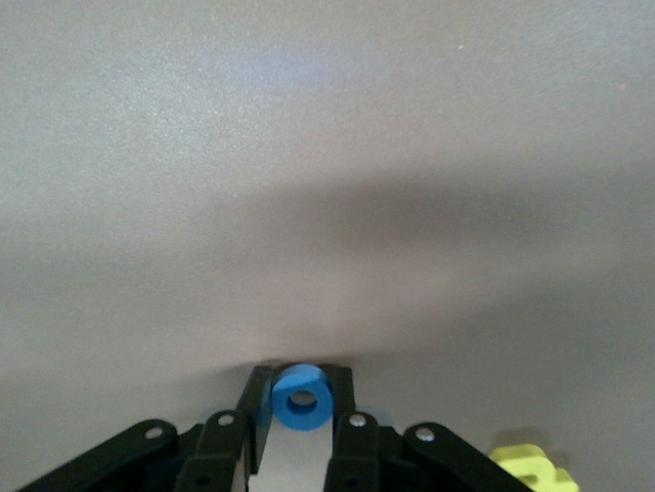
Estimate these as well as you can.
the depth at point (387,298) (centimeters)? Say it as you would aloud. sixteen centimetres
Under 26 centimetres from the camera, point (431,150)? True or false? true
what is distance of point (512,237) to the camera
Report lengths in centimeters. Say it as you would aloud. fifteen centimetres
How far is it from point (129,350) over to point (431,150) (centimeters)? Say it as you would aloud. fourteen centimetres
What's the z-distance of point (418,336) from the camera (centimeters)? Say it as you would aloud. sixteen centimetres
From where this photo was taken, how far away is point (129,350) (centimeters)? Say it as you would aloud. sixteen centimetres
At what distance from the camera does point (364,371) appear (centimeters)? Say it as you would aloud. sixteen centimetres
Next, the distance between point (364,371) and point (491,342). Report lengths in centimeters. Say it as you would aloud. five centimetres
